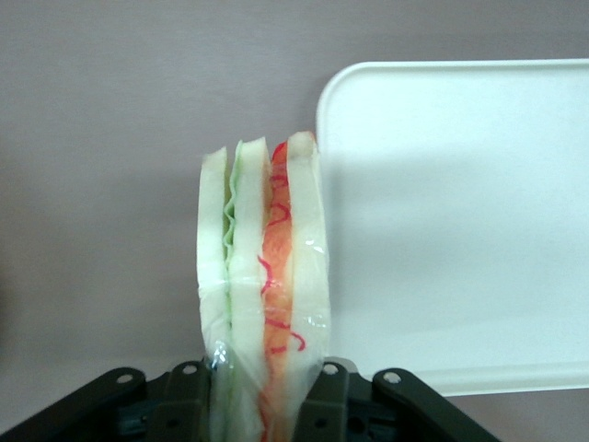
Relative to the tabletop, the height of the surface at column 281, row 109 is 0.0 centimetres.
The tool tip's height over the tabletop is 11.6 centimetres.
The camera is 26.0 centimetres above the tabletop.
